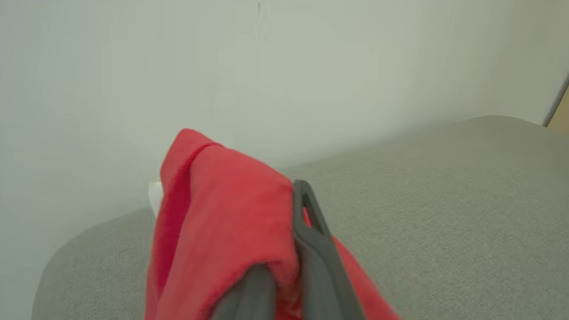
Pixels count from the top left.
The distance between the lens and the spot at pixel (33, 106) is 0.384 metres.
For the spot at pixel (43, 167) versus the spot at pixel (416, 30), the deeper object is the spot at pixel (416, 30).
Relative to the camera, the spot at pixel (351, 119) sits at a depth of 0.611 metres.
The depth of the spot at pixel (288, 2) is 0.440 metres.
